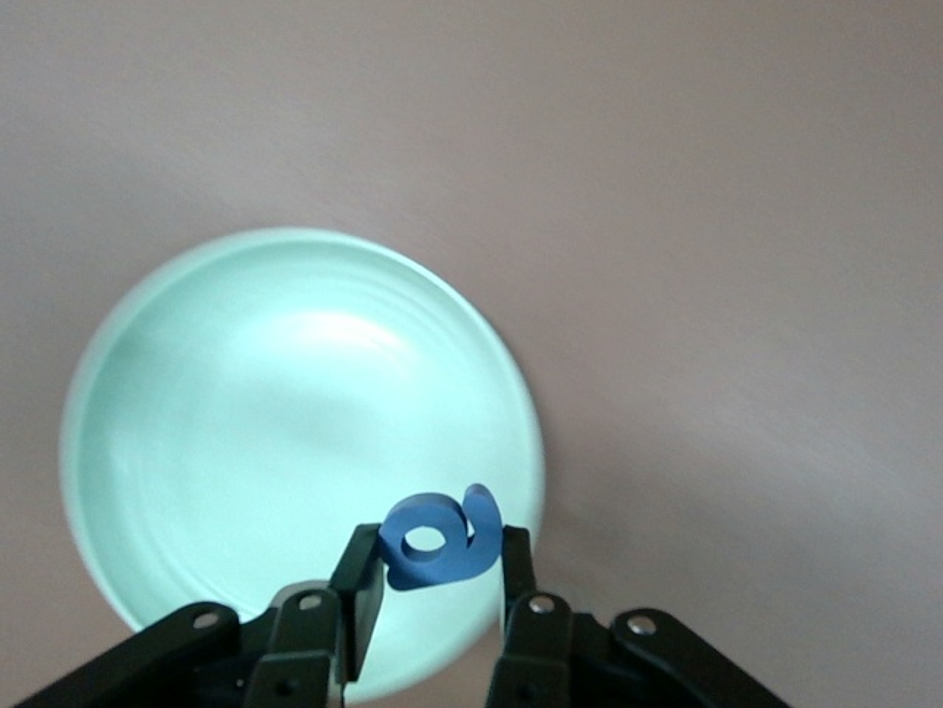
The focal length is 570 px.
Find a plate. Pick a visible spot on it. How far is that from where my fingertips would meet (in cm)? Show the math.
Where the fingertips would meet: at (440, 576), depth ≈ 16.4 cm
Plate: at (292, 379), depth ≈ 25.9 cm
Ahead = object depth - fingertip depth = 25.9 - 16.4 = 9.5 cm
Right of the fingertips ≈ -7.3 cm
Down from the fingertips ≈ -5.3 cm
Distance = √(ahead² + right² + down²) = √(9.5² + (-7.3)² + (-5.3)²) = 13.1 cm
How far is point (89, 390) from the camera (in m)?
0.237
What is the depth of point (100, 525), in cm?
24.4
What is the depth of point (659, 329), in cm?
26.2
